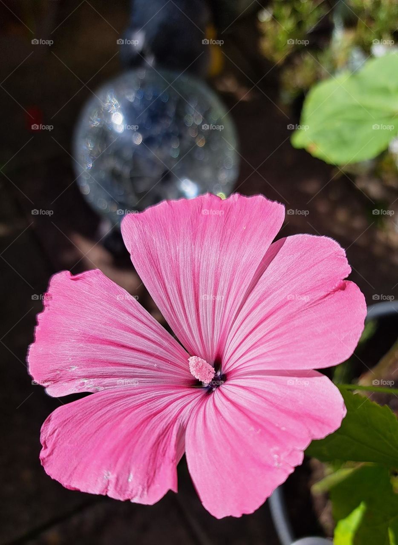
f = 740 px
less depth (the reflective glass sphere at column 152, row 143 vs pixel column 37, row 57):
the reflective glass sphere at column 152, row 143
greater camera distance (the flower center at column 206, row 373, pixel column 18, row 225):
pixel column 18, row 225
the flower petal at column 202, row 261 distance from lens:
183 mm
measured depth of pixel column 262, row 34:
426 mm
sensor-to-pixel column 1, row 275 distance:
388 mm
